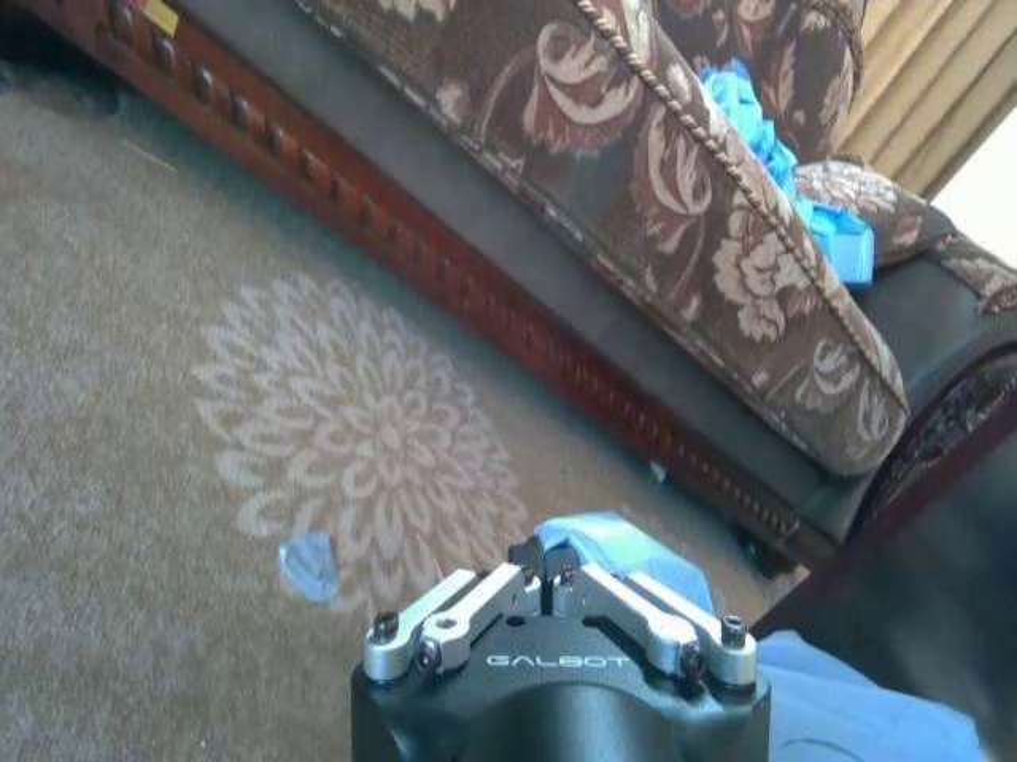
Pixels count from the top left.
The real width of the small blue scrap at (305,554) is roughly 48 millimeters.
